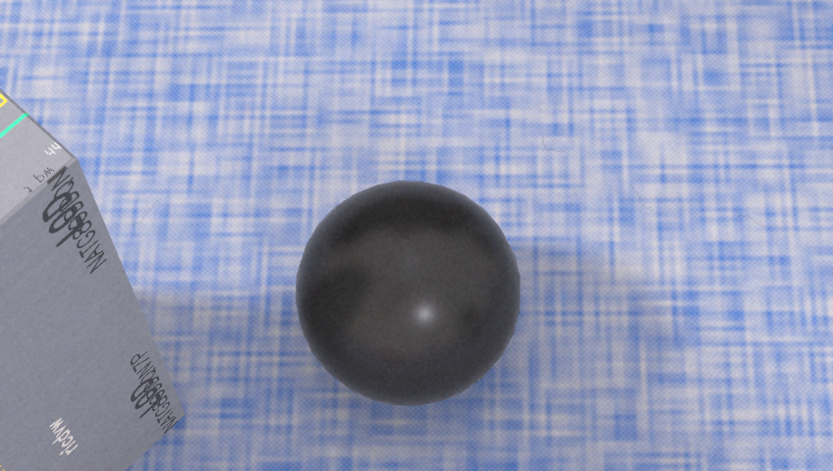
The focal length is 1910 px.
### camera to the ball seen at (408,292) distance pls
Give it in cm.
approx. 53.2 centimeters

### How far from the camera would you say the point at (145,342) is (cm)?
approx. 53.0 centimeters

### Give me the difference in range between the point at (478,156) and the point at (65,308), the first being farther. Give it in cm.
approx. 14.2 centimeters

